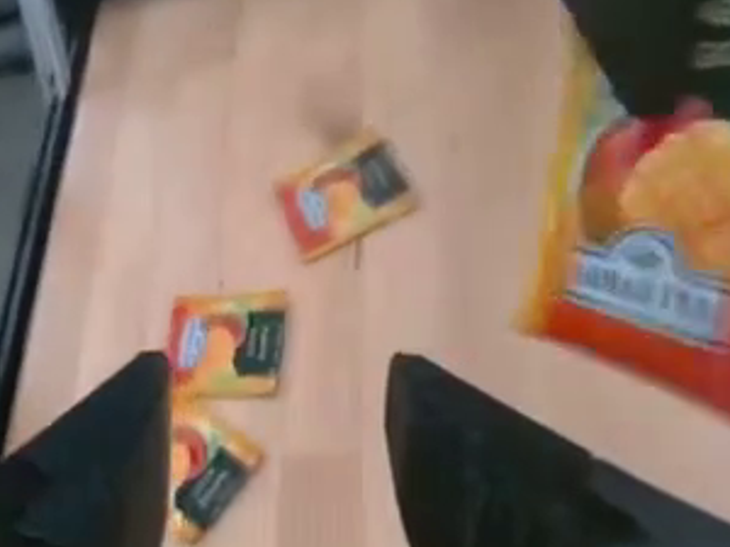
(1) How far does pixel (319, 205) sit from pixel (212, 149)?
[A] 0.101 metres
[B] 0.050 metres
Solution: [A] 0.101 metres
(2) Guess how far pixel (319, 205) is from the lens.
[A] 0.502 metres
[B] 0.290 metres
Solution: [A] 0.502 metres
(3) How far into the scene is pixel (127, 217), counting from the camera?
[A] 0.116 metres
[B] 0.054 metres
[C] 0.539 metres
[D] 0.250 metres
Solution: [C] 0.539 metres
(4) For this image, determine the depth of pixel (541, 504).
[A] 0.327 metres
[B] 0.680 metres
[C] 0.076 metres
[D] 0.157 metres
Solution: [C] 0.076 metres
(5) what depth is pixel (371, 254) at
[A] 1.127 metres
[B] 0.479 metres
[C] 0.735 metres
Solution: [B] 0.479 metres
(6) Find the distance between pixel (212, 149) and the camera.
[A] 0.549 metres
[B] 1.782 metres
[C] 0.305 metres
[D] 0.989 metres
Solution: [A] 0.549 metres
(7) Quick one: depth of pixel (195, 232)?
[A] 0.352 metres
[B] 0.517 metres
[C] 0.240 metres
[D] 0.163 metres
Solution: [B] 0.517 metres
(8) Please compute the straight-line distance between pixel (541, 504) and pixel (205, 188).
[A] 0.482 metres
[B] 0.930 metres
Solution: [A] 0.482 metres
